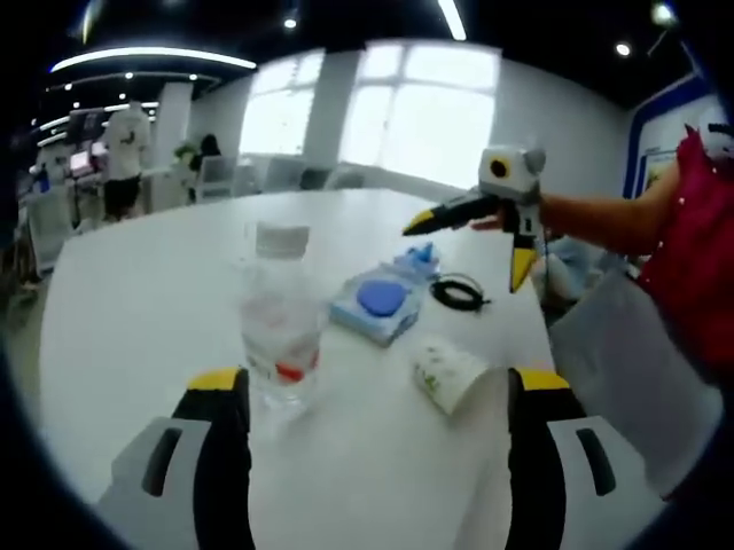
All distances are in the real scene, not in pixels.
distance from the spot at pixel <266, 186> to the spot at pixel <272, 292>: 2566 mm
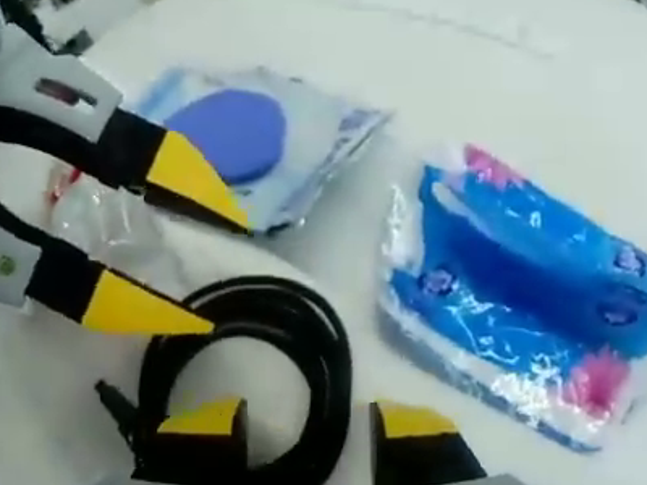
distance from the spot at pixel <81, 2> to the spot at pixel <287, 396>: 2225 mm
